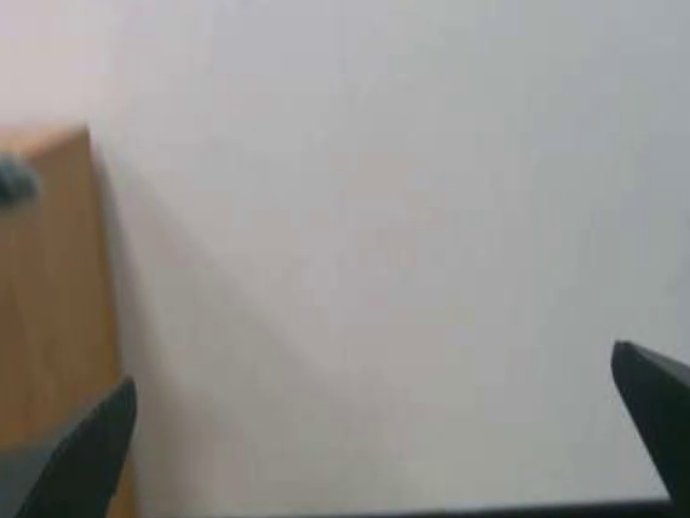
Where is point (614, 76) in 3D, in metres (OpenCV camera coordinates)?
(0.294, -0.149, 0.658)

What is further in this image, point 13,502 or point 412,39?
point 412,39

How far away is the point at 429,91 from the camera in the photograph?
0.653 metres

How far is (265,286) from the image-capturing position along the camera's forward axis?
0.696 m

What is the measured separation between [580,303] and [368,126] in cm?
30.5

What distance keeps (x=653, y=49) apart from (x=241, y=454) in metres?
0.596

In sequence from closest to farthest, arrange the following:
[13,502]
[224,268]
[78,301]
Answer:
[13,502]
[78,301]
[224,268]

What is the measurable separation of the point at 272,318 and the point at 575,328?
370 millimetres

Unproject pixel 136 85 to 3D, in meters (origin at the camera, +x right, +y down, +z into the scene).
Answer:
(-0.225, -0.140, 0.638)

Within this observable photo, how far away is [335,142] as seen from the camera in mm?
661

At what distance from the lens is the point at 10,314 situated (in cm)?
45.8

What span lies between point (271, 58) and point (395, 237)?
0.203 metres

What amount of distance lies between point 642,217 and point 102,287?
2.042 ft

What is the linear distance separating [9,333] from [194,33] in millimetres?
301

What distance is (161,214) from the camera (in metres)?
0.670

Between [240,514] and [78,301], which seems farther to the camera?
[240,514]

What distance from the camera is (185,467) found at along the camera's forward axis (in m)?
0.749

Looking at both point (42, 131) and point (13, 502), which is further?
point (42, 131)

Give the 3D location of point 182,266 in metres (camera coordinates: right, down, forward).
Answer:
(-0.190, 0.006, 0.686)

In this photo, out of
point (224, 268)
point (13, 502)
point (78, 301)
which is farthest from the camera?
point (224, 268)

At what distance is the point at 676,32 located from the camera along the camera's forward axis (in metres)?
0.650

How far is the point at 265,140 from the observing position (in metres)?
0.658

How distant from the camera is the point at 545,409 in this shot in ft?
2.458
